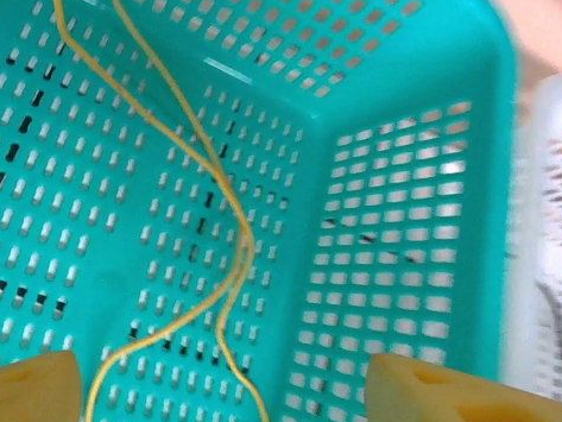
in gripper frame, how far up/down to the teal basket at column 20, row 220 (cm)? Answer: down by 2.9 cm
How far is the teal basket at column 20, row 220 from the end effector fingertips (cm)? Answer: 15.1 cm
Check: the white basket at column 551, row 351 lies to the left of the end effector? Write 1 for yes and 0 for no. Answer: 0
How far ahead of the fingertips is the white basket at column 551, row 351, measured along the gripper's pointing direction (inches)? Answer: 7.4 in
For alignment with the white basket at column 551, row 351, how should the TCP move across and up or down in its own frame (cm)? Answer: right by 24.1 cm; down by 17.2 cm
